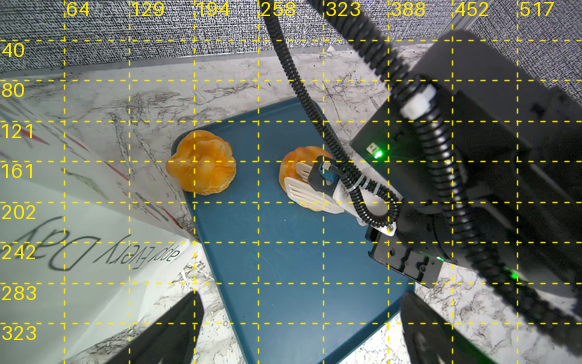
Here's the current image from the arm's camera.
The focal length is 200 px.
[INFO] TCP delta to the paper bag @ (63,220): 10 cm left, then 3 cm up, then 1 cm forward
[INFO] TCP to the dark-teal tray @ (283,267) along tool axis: 16 cm
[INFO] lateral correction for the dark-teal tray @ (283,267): left
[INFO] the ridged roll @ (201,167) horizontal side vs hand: left
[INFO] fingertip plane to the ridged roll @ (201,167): 20 cm
